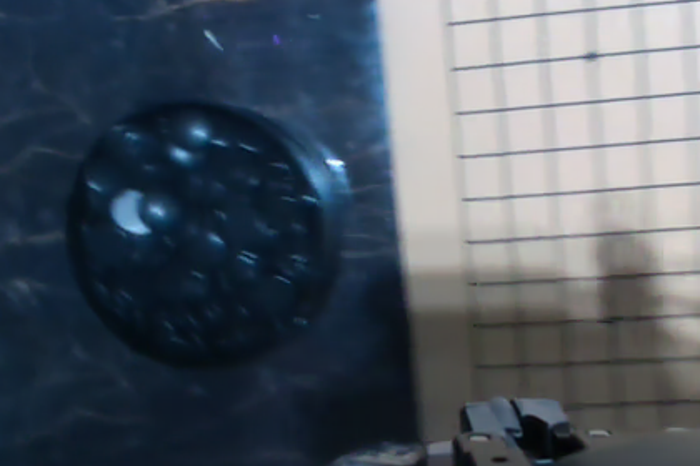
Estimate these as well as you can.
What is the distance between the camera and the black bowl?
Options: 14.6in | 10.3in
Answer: 14.6in
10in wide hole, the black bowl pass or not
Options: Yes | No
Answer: Yes
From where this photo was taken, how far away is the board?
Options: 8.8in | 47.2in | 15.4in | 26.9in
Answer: 15.4in
